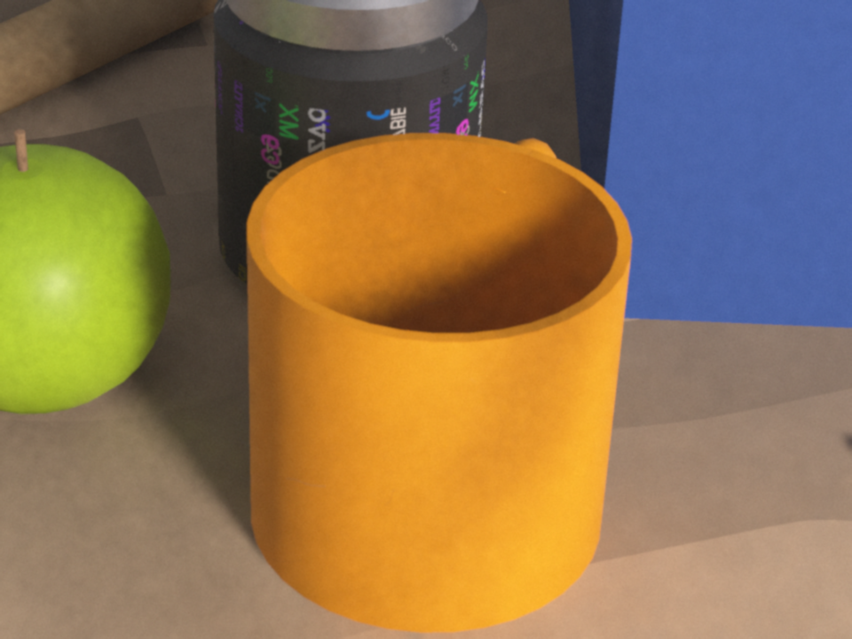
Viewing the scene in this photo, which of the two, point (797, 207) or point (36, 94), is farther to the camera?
point (36, 94)

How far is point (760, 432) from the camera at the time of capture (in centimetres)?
52.9

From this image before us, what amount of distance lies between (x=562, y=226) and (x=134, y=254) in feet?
0.335

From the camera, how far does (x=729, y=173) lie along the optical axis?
541 mm

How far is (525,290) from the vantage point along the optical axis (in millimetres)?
501

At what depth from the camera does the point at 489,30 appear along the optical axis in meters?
0.703

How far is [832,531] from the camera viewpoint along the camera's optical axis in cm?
49.9

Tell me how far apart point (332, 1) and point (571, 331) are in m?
0.122

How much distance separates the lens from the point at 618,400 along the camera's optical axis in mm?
538

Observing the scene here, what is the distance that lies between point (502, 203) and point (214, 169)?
156 millimetres

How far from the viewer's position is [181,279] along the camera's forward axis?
575 millimetres

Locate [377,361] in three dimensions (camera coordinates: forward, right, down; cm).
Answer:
(42.5, -1.0, 0.9)

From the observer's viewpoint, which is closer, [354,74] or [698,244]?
[354,74]

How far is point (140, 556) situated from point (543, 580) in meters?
0.093

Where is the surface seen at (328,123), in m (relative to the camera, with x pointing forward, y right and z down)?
(0.522, -0.024, -0.049)

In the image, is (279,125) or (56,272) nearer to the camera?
(56,272)

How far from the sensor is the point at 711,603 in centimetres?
47.6
